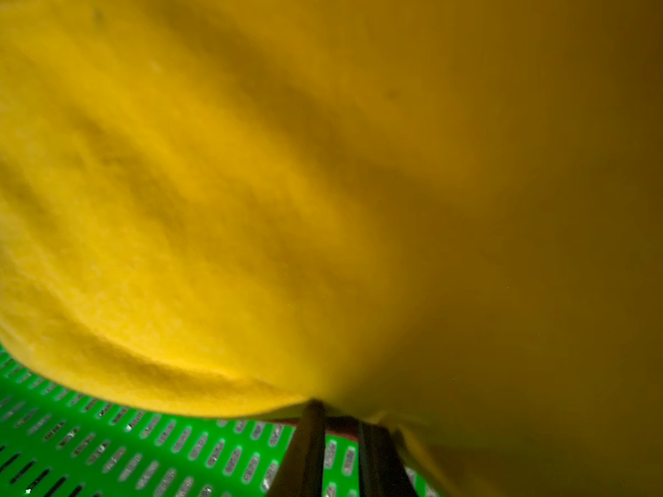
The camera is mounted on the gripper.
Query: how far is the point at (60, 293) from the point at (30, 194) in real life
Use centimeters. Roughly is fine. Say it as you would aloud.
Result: two centimetres
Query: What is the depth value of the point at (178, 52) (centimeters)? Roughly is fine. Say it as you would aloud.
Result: five centimetres
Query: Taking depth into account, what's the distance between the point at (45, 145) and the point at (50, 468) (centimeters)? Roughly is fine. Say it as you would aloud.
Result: thirteen centimetres
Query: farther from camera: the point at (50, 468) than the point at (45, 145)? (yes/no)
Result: yes
